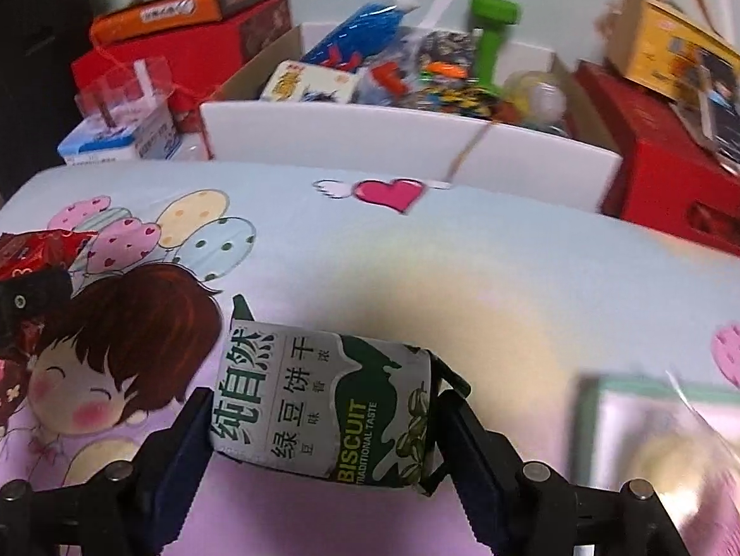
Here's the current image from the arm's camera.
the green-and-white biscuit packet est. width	4 centimetres
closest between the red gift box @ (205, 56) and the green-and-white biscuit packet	the green-and-white biscuit packet
